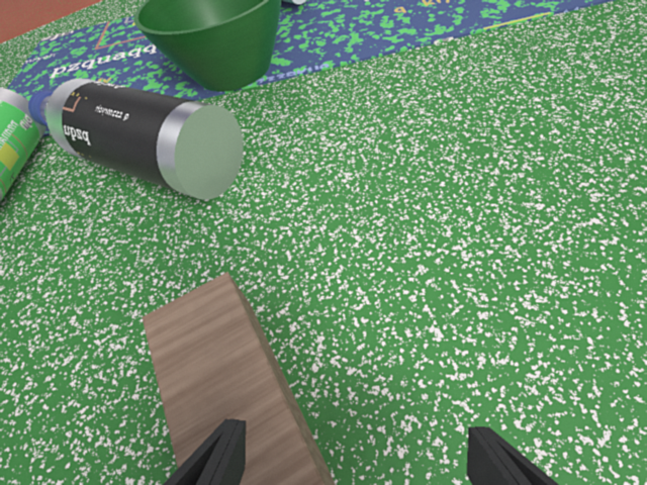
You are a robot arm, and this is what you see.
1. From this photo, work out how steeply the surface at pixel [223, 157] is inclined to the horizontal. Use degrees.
90
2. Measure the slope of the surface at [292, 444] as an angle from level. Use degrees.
0
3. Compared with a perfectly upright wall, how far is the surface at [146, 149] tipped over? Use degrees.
36
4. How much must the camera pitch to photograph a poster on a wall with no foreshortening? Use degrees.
53
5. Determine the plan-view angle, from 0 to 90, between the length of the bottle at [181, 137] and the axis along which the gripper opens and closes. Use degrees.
27
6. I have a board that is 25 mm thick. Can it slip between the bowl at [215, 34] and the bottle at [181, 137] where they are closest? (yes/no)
yes
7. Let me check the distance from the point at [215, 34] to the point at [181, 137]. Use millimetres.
113
